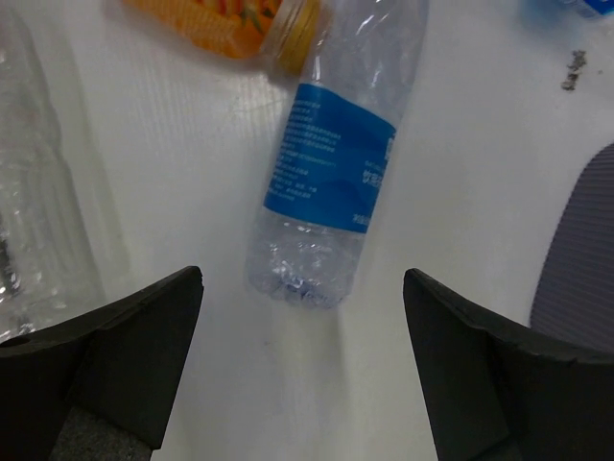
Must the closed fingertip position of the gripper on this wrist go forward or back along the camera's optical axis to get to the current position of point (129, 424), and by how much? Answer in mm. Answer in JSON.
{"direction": "back", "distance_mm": 56}

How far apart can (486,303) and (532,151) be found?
11.6cm

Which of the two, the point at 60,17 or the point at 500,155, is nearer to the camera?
the point at 60,17

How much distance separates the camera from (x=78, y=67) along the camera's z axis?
20.7 centimetres

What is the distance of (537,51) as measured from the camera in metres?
0.26

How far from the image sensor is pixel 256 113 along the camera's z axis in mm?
230

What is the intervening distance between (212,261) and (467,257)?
0.588 feet

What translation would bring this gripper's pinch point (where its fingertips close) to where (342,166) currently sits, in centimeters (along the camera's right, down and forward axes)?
(1.9, -4.9, 3.7)

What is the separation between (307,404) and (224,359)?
6.9 centimetres

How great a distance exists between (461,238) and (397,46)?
0.14m

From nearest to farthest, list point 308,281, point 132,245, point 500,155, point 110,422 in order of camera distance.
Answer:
point 110,422, point 308,281, point 132,245, point 500,155

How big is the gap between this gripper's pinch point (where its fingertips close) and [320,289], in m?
0.05

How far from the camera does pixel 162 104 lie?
0.717 ft

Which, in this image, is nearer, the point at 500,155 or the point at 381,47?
the point at 381,47

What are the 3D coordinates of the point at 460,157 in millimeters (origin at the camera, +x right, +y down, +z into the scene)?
(101, -48, 260)

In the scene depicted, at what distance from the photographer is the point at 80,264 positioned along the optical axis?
223 mm

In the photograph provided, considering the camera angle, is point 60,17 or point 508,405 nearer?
point 508,405

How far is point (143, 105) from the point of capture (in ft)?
0.71

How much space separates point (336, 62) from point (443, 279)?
0.550ft

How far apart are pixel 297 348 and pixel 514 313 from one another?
16.9 centimetres

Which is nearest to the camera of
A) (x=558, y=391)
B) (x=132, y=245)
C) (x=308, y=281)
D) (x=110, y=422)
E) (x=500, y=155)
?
(x=558, y=391)

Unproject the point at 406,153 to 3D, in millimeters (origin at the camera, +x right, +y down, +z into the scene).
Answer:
(61, -50, 252)

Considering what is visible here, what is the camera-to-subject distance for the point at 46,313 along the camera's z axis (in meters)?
0.22

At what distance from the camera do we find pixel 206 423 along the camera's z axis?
0.837 ft

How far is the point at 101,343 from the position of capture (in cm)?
8.0

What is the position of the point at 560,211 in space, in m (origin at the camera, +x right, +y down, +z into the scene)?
(0.186, -0.012, 0.282)

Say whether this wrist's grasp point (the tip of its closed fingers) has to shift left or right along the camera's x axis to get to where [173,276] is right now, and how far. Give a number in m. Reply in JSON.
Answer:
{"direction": "left", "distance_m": 0.044}
